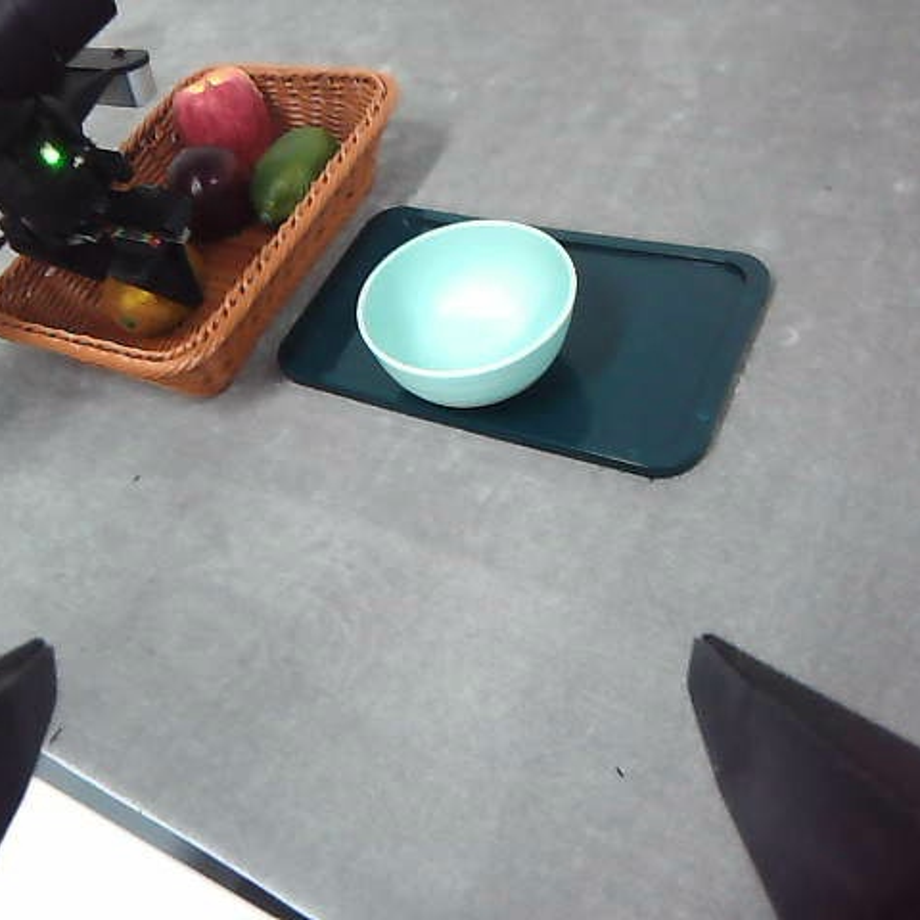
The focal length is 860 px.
the green fruit depth from viewpoint = 22.8 inches
the green fruit span = 3.0 inches
viewer distance to the dark tray = 18.9 inches
nearer to lens (the brown wicker basket / the red apple) = The brown wicker basket
